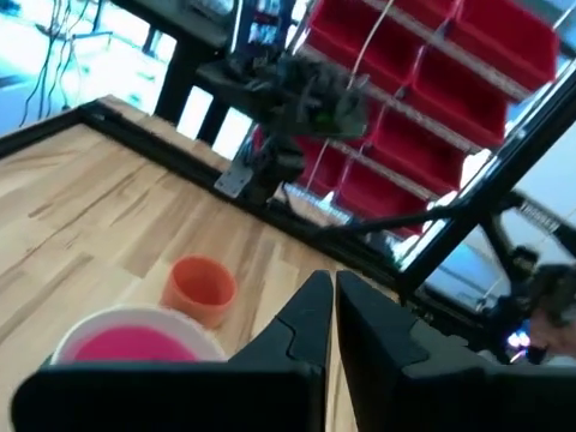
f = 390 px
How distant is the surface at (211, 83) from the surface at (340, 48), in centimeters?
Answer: 113.6
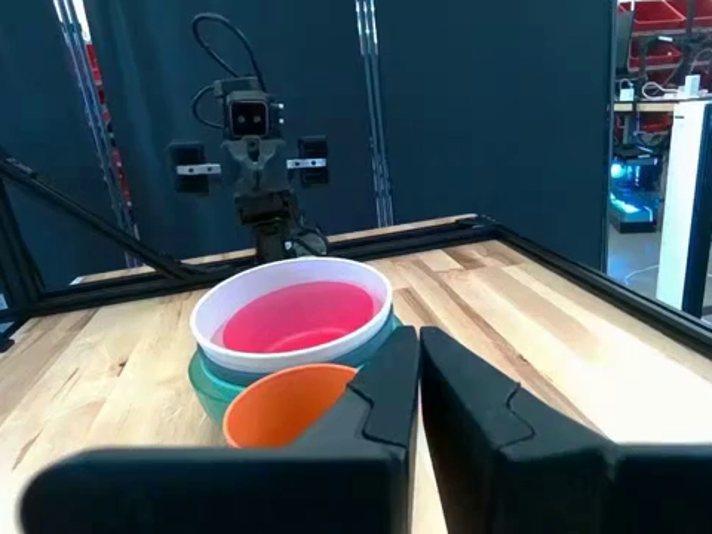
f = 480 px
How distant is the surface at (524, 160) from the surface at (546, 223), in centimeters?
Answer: 24.8
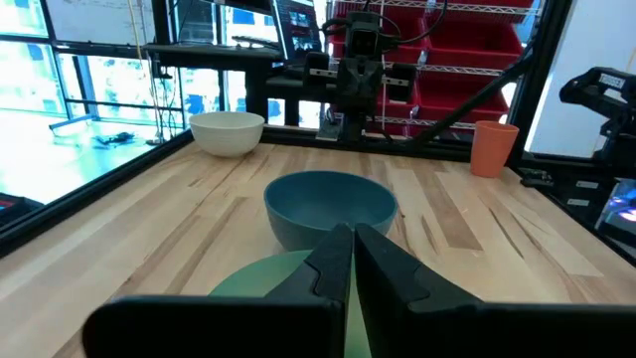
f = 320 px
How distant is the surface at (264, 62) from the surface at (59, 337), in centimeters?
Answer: 94.4
